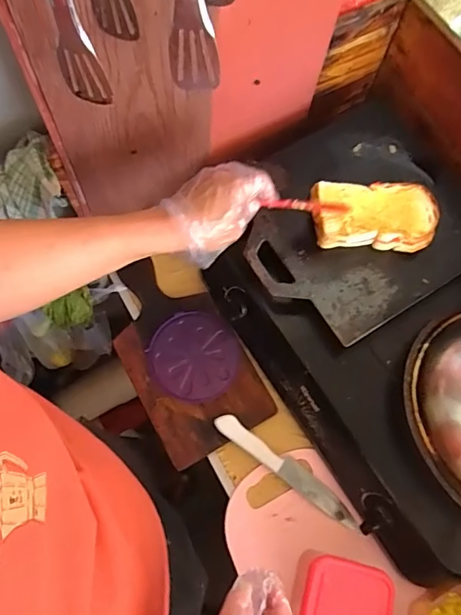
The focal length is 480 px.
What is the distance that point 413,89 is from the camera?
0.746m

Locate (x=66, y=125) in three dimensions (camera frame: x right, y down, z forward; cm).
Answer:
(-19.1, -21.1, 55.3)

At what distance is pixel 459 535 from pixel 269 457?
0.263m

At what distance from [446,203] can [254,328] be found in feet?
1.094

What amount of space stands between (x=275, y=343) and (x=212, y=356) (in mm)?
99

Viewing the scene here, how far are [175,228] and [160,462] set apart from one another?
0.979 metres

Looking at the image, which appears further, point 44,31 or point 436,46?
point 436,46

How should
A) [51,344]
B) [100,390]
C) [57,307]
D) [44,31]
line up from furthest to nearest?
[100,390]
[51,344]
[57,307]
[44,31]

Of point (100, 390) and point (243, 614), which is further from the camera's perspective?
point (100, 390)

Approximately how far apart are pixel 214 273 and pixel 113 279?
0.557 ft

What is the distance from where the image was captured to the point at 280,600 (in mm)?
388

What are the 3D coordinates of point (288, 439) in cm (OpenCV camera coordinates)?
(8.9, 20.1, 72.7)

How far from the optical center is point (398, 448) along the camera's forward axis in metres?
0.674

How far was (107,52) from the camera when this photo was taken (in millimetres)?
488

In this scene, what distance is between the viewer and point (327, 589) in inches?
22.09

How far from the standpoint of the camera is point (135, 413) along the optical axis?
1.278m

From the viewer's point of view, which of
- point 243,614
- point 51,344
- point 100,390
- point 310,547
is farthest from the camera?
point 100,390

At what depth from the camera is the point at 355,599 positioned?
1.847ft

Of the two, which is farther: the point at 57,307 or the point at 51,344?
the point at 51,344

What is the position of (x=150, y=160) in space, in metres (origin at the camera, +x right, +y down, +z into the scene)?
(-0.112, -0.206, 0.670)

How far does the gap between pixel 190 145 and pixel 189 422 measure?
406mm

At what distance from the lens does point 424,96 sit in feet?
2.406

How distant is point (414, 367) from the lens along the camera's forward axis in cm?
63.1
